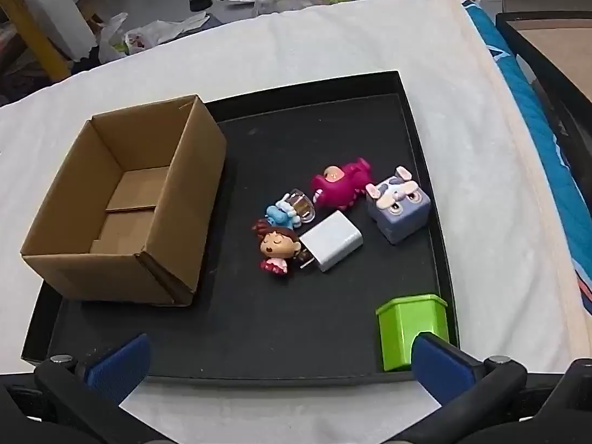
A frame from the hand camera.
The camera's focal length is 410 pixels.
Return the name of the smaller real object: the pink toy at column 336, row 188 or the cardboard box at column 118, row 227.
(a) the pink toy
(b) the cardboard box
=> a
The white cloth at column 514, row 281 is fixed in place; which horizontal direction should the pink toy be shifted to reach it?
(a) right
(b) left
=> a
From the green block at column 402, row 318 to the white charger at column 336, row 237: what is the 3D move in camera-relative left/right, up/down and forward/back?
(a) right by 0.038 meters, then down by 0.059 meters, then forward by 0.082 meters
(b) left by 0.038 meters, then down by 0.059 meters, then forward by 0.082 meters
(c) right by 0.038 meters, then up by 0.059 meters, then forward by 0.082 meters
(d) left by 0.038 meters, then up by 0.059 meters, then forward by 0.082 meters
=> d
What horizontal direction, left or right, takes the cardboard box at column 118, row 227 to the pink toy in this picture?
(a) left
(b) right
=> b
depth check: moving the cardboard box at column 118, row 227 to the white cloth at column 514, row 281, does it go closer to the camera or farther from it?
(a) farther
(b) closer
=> b
